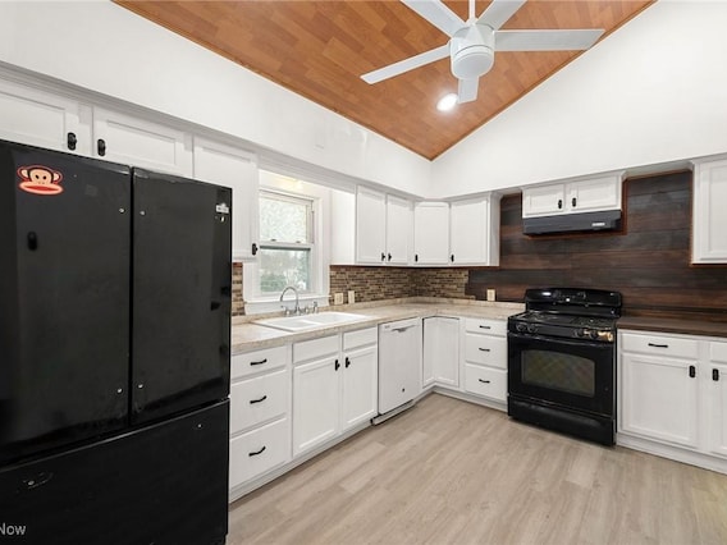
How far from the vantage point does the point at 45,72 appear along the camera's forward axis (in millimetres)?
1509

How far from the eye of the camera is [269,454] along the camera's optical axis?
2.11 metres

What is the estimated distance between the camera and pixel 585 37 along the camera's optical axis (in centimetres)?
159

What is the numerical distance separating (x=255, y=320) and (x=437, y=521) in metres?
1.84

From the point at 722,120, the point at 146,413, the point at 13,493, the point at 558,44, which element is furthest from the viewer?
the point at 722,120

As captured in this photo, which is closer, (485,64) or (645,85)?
(485,64)

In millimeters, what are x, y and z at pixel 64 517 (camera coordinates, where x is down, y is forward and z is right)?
(842, 1187, -1028)

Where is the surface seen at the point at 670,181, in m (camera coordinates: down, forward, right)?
(-0.78, 2.91, 2.60)

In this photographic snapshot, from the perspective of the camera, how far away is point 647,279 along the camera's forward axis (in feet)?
9.92

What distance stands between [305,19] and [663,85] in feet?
8.97

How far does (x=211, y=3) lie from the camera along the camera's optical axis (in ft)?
6.07

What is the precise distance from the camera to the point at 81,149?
1674mm

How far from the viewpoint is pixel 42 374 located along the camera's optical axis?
1152 millimetres

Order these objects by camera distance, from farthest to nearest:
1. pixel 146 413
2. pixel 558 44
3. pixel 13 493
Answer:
pixel 558 44 > pixel 146 413 > pixel 13 493

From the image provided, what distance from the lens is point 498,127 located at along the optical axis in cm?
351

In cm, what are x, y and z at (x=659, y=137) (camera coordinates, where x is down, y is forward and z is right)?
(-105, 267, 230)

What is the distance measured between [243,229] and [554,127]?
2.90m

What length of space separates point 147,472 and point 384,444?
1740 mm

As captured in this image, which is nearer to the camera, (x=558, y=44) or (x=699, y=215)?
(x=558, y=44)

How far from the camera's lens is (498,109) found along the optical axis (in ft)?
11.4

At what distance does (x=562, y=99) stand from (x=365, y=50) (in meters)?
1.93

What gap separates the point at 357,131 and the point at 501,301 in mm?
2396

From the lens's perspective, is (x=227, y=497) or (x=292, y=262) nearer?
(x=227, y=497)
